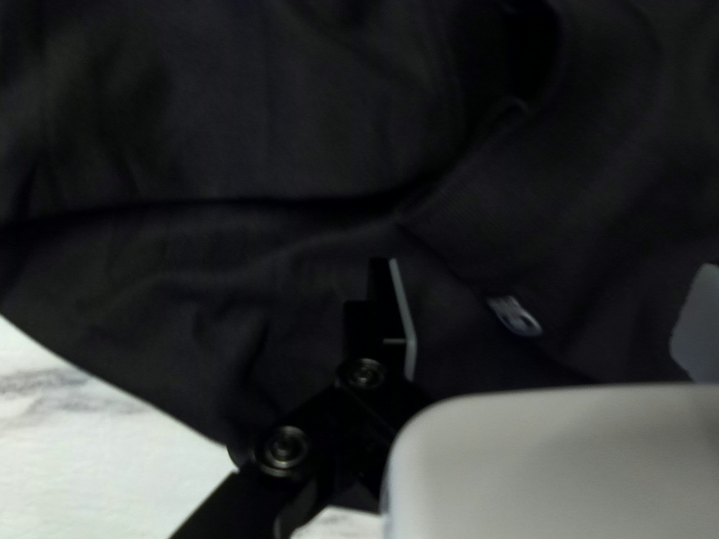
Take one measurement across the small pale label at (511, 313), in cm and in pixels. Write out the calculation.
Physical size ≈ 2.1 cm
Endpoints: (494, 296), (535, 337)
Size in the image = √((535 − 494)² + (337 − 296)²) = 58 px
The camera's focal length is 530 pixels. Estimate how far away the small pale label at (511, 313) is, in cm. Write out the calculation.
Depth = focal length × physical size ÷ size in the image = 530 × 2.1 ÷ 58 = 19.2 cm
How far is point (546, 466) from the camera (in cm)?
6.7
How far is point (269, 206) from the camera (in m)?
0.190
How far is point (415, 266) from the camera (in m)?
0.197
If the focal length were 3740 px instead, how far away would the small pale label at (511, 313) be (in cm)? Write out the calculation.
Depth = focal length × physical size ÷ size in the image = 3740 × 2.1 ÷ 58 = 135.4 cm
